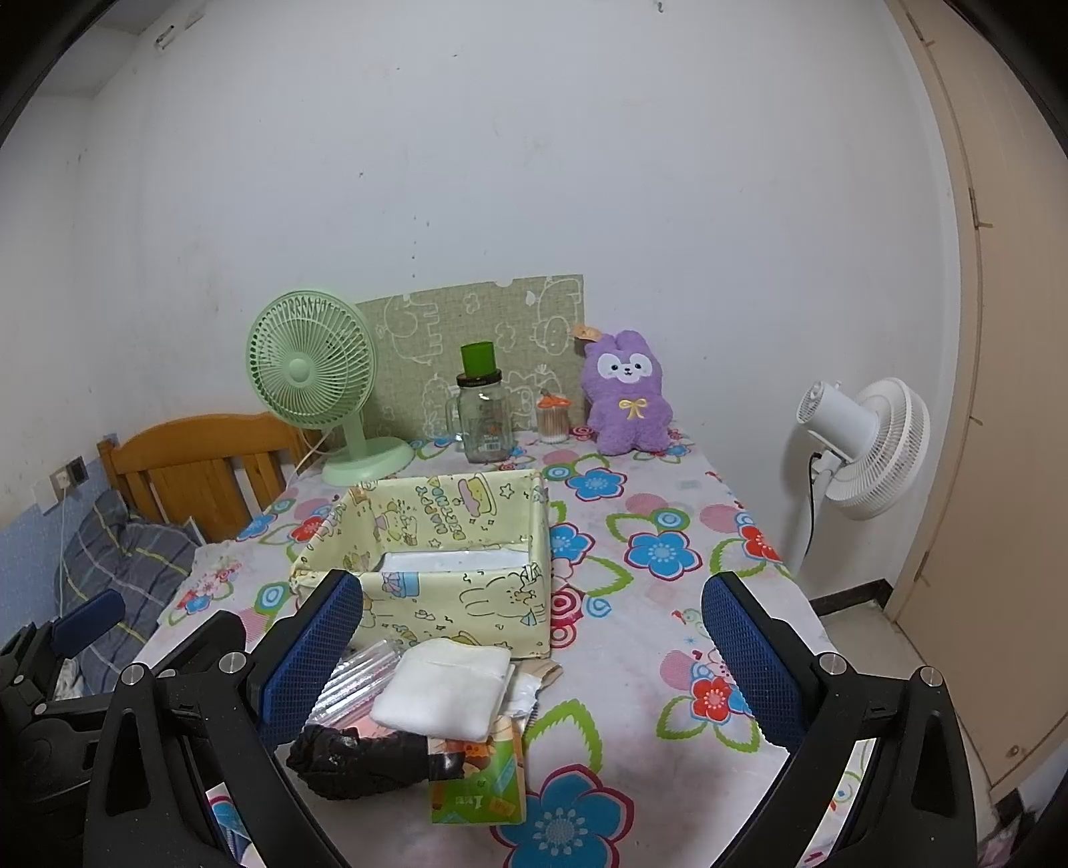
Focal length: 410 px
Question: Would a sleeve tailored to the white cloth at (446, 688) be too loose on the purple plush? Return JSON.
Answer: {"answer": "no"}

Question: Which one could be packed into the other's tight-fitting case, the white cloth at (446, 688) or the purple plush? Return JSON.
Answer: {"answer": "the white cloth"}

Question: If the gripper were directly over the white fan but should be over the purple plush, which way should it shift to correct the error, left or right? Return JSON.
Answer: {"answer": "left"}

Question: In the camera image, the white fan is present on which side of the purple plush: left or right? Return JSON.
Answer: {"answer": "right"}

